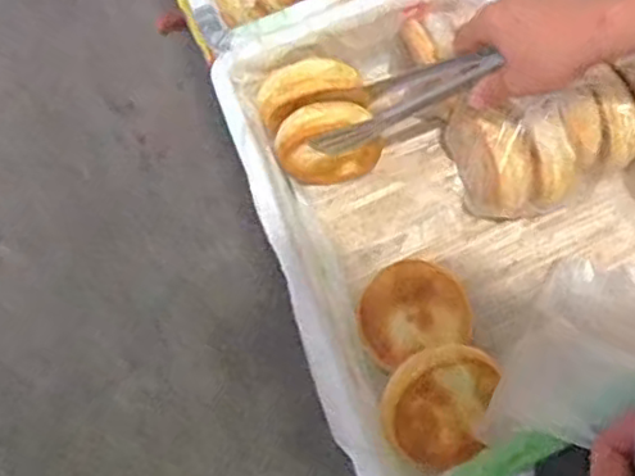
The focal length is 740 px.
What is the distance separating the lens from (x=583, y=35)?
47.1cm

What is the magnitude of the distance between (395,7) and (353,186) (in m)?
0.181

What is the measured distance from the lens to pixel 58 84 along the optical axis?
1.833 metres

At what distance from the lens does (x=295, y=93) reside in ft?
2.214

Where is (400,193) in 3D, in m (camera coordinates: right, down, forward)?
(0.083, -0.045, 0.726)

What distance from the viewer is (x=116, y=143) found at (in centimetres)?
175.0

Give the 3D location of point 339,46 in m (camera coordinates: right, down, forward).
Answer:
(0.021, -0.185, 0.704)

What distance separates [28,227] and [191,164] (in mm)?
373

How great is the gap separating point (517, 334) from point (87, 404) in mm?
1151

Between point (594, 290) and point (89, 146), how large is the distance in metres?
1.387

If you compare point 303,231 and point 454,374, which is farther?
point 303,231

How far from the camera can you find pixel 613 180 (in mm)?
676

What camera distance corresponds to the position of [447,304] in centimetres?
65.8

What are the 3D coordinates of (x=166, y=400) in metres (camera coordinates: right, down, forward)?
(-0.278, 0.302, 1.594)

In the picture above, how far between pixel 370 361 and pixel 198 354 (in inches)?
38.67

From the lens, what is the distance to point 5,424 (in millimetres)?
1659

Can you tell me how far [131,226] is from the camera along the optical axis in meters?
1.718

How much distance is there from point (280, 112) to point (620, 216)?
334 mm

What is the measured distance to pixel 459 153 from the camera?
2.252 ft
